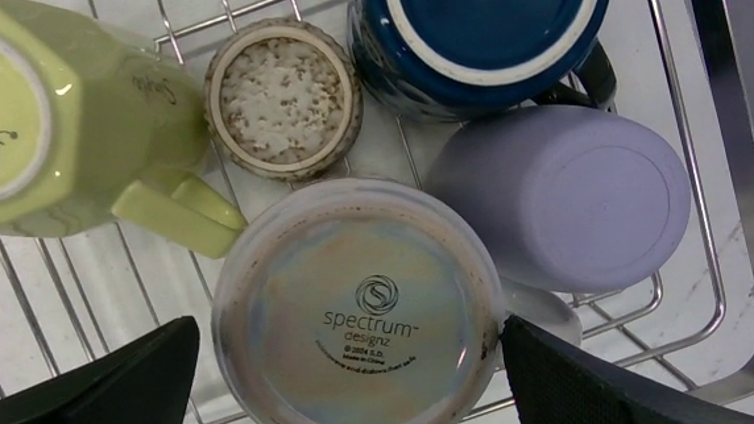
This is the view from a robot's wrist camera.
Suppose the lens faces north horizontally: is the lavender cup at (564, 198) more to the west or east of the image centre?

East

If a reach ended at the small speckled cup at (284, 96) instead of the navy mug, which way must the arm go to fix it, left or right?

Right

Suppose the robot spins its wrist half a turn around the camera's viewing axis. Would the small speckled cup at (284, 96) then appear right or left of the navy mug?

Right

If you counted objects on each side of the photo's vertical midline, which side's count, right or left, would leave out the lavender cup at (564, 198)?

Left

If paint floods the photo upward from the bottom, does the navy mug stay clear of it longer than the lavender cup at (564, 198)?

Yes

